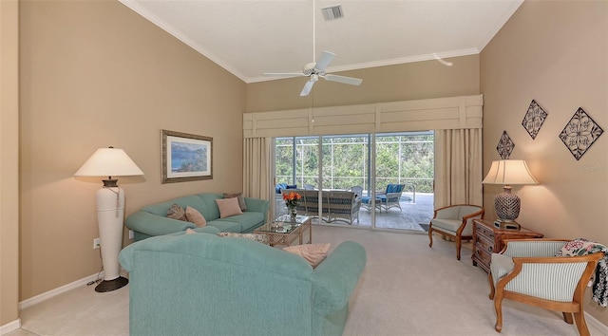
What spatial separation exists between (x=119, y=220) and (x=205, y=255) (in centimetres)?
195

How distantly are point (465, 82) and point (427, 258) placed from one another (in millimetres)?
3359

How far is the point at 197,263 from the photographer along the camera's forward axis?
1495 millimetres

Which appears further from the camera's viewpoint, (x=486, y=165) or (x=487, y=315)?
(x=486, y=165)

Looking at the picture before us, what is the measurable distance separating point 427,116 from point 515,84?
4.60 ft

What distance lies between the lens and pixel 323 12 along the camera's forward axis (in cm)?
329

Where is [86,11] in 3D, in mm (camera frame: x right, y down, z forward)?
(-2547, -1833, 2723)

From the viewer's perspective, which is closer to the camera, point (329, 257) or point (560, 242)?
point (329, 257)

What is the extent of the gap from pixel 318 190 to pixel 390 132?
201 cm

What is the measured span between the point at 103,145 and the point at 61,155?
0.41 metres

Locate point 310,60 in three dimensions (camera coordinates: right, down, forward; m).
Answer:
(0.13, -2.19, 4.72)

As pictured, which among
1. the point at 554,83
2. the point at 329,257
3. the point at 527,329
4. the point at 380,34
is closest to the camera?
the point at 329,257

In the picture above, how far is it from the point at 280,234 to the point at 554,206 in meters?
3.14

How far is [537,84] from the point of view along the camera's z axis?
2789 mm

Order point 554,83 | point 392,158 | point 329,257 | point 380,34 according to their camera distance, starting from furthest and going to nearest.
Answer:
point 392,158, point 380,34, point 554,83, point 329,257

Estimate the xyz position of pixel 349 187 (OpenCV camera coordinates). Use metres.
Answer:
(1.10, 0.48, 5.66)

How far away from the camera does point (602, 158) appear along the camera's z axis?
200 cm

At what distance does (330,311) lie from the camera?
126cm

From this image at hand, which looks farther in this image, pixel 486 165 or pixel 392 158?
pixel 392 158

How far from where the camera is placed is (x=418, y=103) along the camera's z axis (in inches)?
179

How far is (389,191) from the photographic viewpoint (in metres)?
5.51

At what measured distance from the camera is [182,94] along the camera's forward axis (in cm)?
402

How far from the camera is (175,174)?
3896 millimetres
